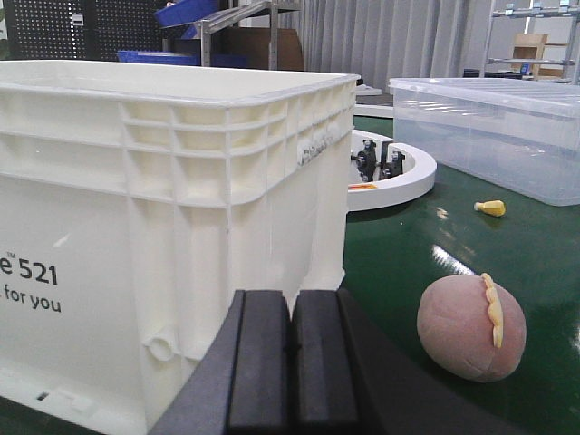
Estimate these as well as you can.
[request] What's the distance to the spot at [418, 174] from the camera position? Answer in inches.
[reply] roughly 31.7in
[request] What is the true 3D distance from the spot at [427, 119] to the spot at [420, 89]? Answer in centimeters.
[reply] roughly 7.4cm
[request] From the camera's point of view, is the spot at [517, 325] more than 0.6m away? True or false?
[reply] false
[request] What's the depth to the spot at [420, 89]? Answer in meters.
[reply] roughly 1.083m
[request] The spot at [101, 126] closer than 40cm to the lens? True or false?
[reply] true
